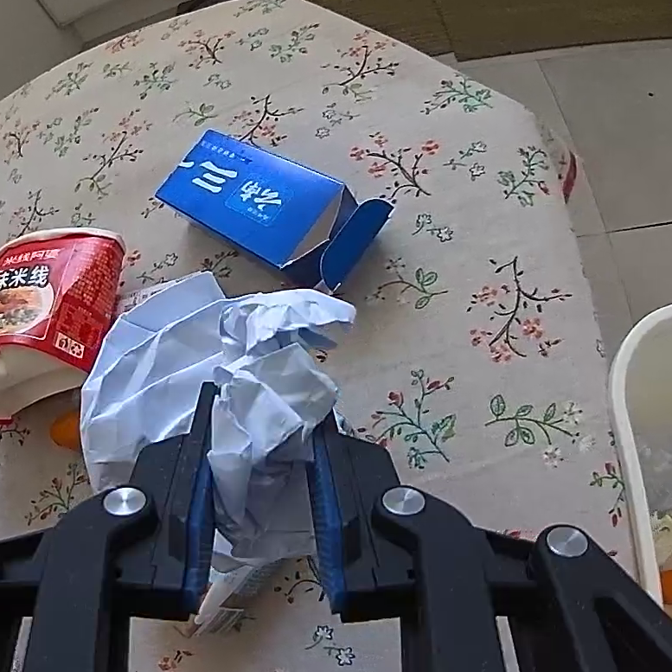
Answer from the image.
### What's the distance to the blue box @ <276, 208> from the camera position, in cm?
27.1 centimetres.

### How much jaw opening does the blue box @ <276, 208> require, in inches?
2.2 inches.

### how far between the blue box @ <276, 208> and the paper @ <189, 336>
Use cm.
14.7 centimetres.

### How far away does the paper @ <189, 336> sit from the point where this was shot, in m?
0.135 metres.

